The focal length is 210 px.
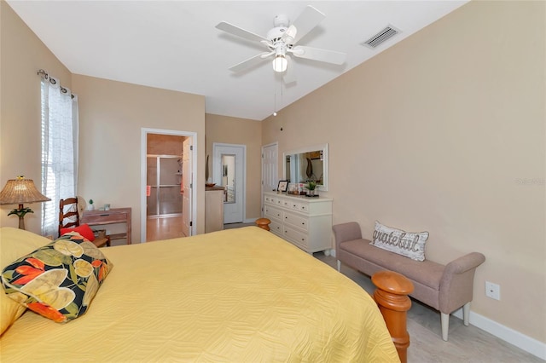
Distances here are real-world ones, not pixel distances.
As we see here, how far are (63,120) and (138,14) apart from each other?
5.64ft

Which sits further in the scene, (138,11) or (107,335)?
(138,11)

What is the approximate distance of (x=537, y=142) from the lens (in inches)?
60.4

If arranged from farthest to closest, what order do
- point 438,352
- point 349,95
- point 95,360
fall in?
point 349,95 > point 438,352 > point 95,360

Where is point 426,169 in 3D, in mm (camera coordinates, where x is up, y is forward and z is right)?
(126, 2174, 1564)

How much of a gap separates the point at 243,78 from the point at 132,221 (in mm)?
2844

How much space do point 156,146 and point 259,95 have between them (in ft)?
13.3

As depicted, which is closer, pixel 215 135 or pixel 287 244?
pixel 287 244

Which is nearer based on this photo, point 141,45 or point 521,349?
point 521,349

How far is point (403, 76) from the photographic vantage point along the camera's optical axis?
93.3 inches

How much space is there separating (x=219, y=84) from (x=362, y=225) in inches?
118

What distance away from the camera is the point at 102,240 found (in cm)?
263

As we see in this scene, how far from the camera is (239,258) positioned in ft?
4.98

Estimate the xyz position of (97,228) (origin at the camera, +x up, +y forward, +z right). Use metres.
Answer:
(-0.75, 3.39, -2.78)

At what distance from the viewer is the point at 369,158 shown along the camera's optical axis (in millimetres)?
2775

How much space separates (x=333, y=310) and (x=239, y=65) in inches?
85.7

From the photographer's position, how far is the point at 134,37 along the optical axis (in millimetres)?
2270

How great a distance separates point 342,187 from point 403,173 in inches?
36.6

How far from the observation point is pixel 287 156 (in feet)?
14.6

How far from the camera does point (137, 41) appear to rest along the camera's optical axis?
2.33 metres

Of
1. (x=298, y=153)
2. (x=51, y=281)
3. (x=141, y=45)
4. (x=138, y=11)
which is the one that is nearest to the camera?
(x=51, y=281)

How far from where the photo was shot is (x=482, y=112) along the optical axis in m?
1.80

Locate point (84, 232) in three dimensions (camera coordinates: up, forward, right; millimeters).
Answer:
(-544, 2293, -2024)
